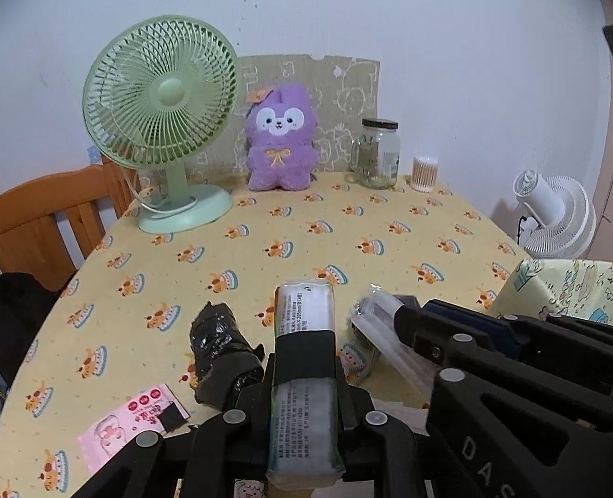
How much greater is the camera distance to point <179, 308> than to the pink tissue packet at <131, 424>? No need to be exact. Answer: Around 12 cm.
Report the depth value at the yellow tablecloth at <298, 238>. No need to be exact. Answer: Around 38 cm.
Find the distance between the green desk fan at <161, 118> and the black crumpled bag at <217, 345>. No need to be exact. Answer: Around 28 cm.
Is it the case that the green desk fan at <161, 118> is closer to the camera than the cotton swab cup at <424, 173>? Answer: Yes.
How far away from the viewer does point <476, 117> sit? No need to be exact. Answer: Around 61 cm.
Find the depth of the purple plush toy at <281, 139>. No need to be exact. Answer: Around 50 cm.
